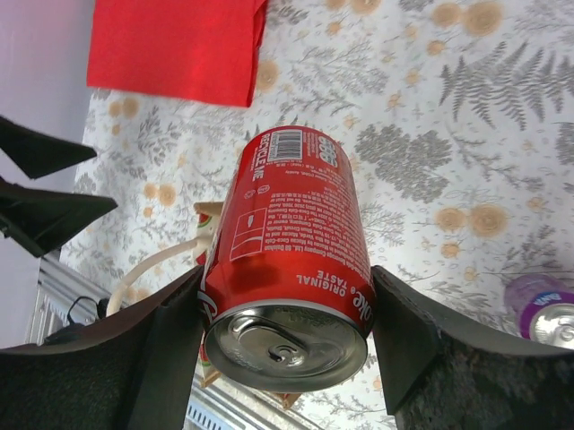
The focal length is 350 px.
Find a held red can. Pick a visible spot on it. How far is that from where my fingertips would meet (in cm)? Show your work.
Where the fingertips would meet: at (288, 263), depth ≈ 14.9 cm
Held red can: at (287, 233), depth ≈ 11.4 cm
Forward = object depth − fingertip depth = 11.4 − 14.9 = -3.5 cm
Right of the fingertips ≈ 0.0 cm
Down from the fingertips ≈ -1.4 cm
Total distance = √(forward² + right² + down²) = √((-3.5)² + 0.0² + (-1.4)²) = 3.8 cm
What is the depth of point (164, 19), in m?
0.581
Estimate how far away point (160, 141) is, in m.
0.617
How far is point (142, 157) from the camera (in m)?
0.637
